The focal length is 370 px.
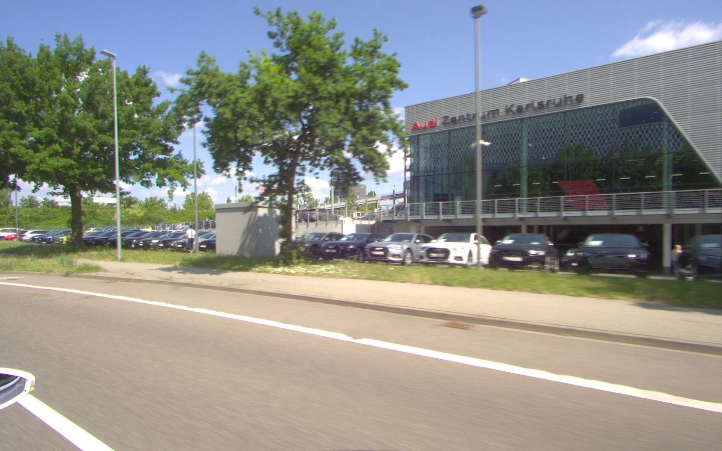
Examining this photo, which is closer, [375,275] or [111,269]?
[375,275]

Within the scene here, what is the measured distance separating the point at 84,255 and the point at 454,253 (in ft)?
70.9

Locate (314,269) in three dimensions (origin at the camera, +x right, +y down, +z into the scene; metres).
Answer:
(-1.62, 1.22, 12.62)

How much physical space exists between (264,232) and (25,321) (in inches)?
484

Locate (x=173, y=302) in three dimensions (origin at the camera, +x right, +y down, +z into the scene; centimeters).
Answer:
(-427, 153, 841)

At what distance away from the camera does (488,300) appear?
769cm

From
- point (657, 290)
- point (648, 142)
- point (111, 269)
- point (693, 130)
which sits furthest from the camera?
point (648, 142)

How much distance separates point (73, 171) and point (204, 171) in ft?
25.5

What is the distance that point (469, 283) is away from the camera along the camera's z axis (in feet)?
30.2

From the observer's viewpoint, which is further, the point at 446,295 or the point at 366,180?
the point at 366,180

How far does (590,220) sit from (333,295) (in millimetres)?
22508

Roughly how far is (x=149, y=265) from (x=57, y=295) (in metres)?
7.18

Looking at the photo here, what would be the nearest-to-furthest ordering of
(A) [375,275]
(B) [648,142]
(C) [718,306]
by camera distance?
(C) [718,306] < (A) [375,275] < (B) [648,142]

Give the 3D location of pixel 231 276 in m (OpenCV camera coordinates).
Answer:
(-4.26, 1.40, 12.14)

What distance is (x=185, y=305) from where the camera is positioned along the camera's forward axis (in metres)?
8.01

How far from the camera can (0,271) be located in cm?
1604

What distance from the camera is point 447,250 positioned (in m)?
13.4

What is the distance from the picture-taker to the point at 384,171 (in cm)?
1386

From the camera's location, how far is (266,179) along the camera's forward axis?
46.4 feet

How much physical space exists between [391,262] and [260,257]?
5.91m

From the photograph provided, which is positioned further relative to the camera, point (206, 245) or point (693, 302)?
point (206, 245)

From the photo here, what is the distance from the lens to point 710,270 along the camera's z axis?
30.7 ft

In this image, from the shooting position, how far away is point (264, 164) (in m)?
15.2
